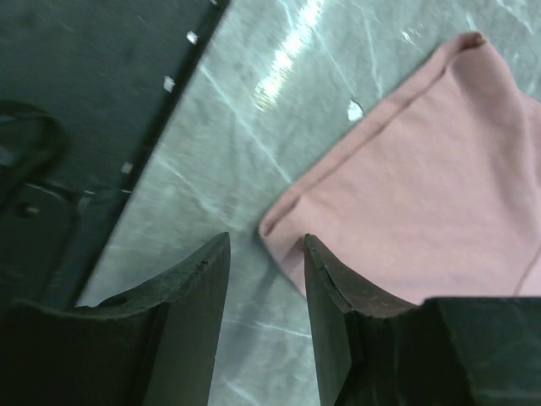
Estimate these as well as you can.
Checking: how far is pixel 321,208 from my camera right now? 16.4 centimeters
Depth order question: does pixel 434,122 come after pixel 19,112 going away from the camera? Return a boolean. true
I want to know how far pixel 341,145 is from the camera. 16.1 centimeters
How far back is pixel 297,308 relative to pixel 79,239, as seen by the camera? 4.1 centimeters
